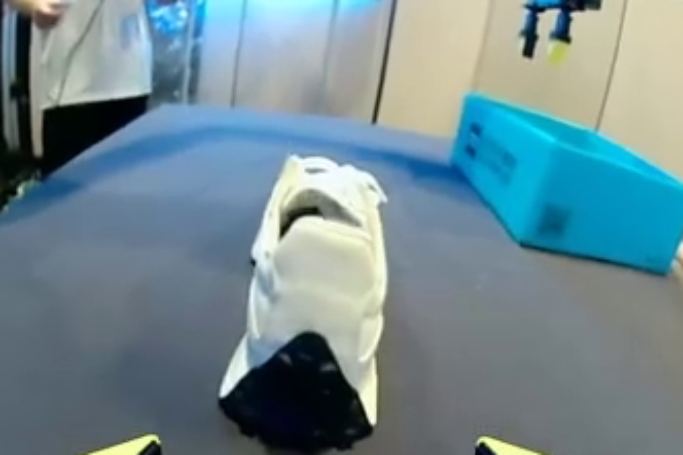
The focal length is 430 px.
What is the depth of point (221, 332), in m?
0.30
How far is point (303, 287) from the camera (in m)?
0.19
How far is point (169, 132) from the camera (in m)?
0.74
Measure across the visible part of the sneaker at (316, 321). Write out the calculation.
Physical size: about 17.6 cm
Endpoints: (287, 450), (353, 167)
Size in pixels = sqrt((353 - 287)^2 + (450 - 167)^2) = 291 px
